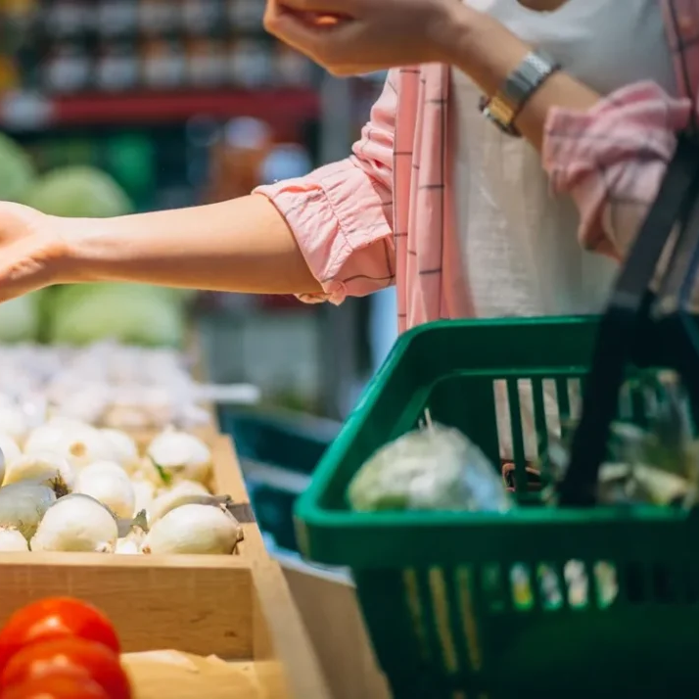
The white onion @ (194, 532): how long, in cm? Number only. 7
